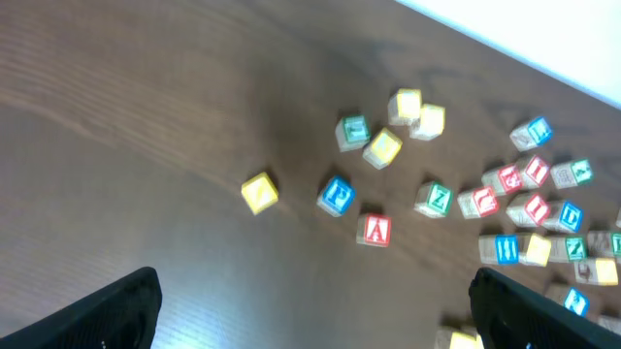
I'm about to grab the blue-lettered cube at (x=337, y=195). How wide is it? about 3.4 centimeters
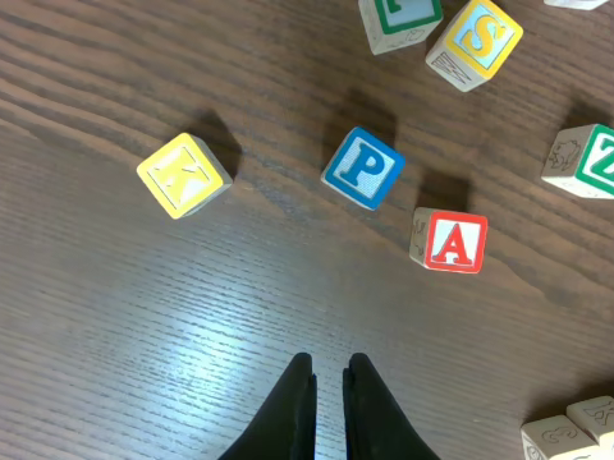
I'm about to grab the yellow cube at (x=186, y=178). How wide is it? about 3.3 centimeters
